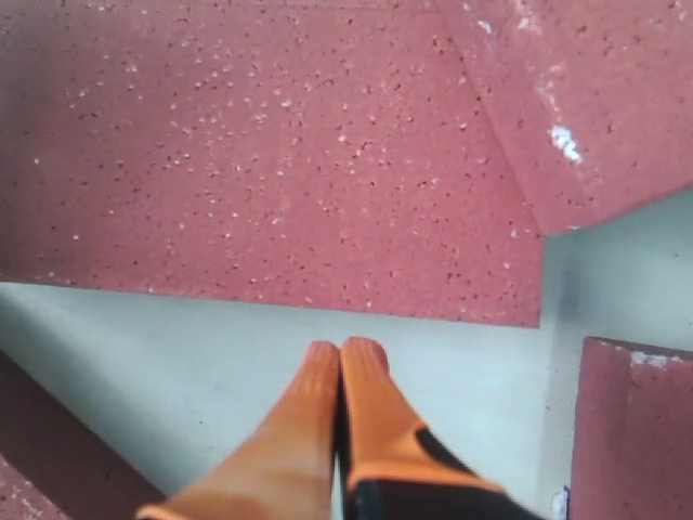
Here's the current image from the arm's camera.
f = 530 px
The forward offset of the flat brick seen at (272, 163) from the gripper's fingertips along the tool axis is 9cm.
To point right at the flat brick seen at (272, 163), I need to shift 2cm left and 3cm up.
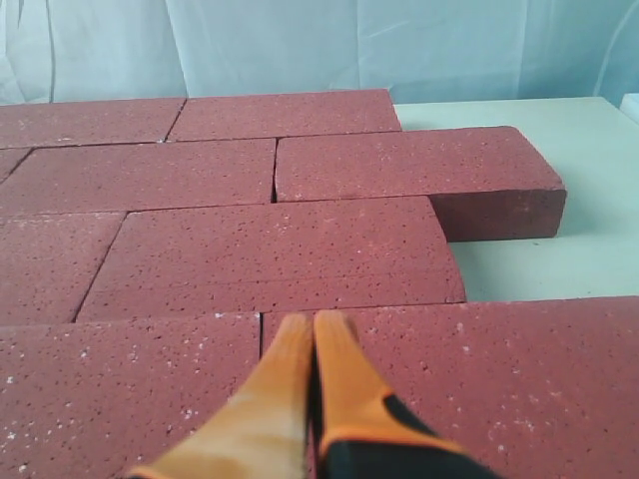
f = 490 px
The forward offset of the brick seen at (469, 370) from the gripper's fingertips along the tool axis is 11cm.
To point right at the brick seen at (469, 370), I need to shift 8cm right and 9cm down.
